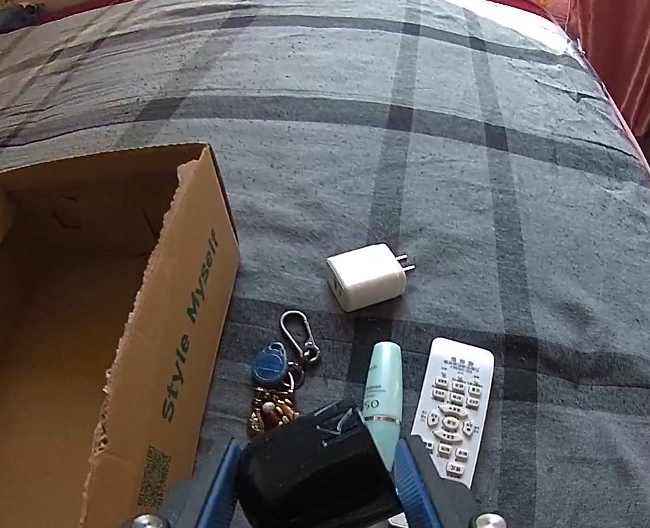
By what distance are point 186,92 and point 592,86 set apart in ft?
2.10

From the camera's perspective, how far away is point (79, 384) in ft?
0.90

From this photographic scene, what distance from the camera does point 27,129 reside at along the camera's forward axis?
533 millimetres

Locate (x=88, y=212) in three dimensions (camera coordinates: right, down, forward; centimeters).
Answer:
(-19.8, -5.2, 30.9)

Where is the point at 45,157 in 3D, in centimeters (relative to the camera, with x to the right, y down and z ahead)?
(-38.3, -16.7, 47.0)

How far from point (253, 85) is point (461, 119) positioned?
27.1 cm

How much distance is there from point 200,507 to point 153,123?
1.662 feet

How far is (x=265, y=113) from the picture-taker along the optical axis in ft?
1.57

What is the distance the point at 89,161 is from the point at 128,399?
0.19m

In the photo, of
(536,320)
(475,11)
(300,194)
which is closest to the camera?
(536,320)

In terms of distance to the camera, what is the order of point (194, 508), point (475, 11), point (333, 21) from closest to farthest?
point (194, 508), point (333, 21), point (475, 11)

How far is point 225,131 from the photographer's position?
456 millimetres

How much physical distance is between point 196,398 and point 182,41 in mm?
649

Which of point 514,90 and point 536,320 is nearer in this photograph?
point 536,320

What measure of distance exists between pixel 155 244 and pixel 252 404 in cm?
16.2

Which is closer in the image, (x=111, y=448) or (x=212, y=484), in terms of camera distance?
(x=212, y=484)

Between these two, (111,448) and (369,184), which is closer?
(111,448)

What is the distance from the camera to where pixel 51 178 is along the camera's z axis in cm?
27.8

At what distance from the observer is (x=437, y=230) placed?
357 millimetres

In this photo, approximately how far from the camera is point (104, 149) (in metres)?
0.46

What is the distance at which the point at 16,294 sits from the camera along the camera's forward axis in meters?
0.30

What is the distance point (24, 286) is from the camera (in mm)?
318

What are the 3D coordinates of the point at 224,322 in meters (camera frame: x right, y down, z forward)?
(-0.077, 0.043, 0.306)
